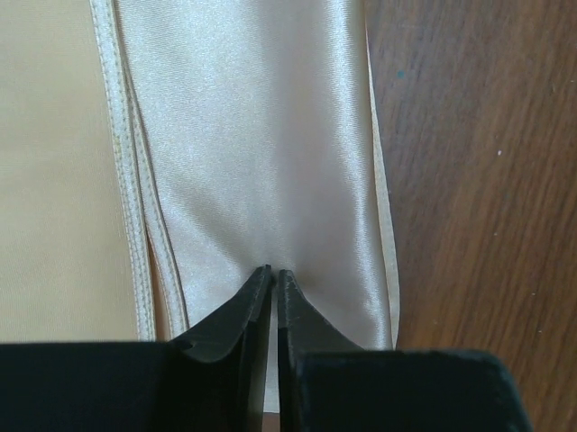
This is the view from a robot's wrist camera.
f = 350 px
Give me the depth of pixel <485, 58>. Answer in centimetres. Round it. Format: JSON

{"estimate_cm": 14}

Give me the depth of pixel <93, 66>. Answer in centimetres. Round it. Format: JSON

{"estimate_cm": 13}

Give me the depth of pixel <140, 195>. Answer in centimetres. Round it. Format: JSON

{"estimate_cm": 14}

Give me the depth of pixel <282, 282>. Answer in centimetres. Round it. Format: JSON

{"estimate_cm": 13}

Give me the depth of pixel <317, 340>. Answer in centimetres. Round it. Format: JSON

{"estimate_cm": 8}

